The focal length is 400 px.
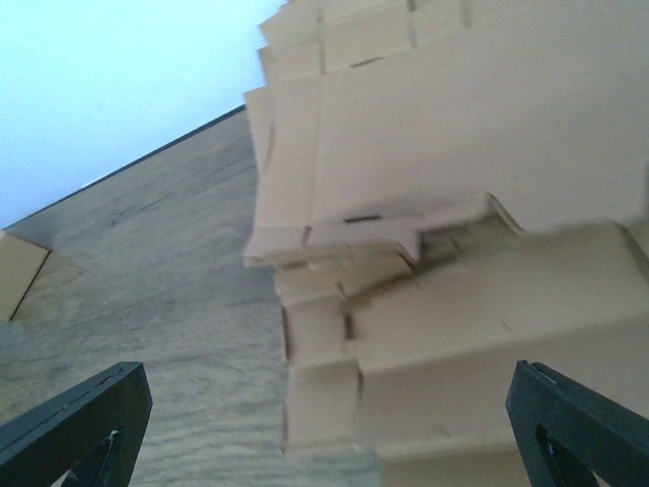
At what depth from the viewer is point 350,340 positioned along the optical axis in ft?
0.933

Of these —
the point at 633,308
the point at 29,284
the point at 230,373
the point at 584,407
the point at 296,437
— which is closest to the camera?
the point at 584,407

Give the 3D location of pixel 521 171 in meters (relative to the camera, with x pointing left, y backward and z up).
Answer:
(-0.134, -0.265, 0.048)

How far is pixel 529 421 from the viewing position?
0.093 metres

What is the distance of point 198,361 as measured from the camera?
36.0 centimetres

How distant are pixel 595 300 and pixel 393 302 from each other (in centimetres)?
12.2

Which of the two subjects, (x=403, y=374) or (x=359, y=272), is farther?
(x=359, y=272)

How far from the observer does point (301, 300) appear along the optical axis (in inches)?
12.51

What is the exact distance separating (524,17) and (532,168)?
15.0 cm

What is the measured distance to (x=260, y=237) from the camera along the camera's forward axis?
0.333 metres

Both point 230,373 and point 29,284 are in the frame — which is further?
point 29,284

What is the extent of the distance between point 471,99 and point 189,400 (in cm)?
34.8

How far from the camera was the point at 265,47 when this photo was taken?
1.470 ft

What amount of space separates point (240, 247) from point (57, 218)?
39.8 cm

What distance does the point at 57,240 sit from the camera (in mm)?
582

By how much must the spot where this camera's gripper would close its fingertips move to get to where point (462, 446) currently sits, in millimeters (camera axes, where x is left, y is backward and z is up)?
(-81, -135, -85)

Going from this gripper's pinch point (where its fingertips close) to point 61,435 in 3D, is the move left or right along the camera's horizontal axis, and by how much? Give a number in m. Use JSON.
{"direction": "left", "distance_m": 0.047}

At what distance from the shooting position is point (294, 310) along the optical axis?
1.031ft

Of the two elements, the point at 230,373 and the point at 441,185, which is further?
the point at 230,373

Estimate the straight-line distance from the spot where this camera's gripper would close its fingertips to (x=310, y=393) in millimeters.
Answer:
199

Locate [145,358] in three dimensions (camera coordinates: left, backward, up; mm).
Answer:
(177, -394, -115)

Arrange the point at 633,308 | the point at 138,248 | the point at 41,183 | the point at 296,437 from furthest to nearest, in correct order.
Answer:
the point at 41,183 > the point at 138,248 > the point at 296,437 > the point at 633,308

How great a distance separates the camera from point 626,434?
0.063m

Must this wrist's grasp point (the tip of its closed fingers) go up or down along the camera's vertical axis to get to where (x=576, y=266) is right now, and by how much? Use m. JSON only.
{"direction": "up", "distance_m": 0.020}

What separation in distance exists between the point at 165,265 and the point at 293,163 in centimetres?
19.4

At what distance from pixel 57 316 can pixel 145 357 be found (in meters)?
0.191

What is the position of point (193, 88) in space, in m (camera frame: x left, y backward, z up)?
(0.165, -0.501, 0.197)
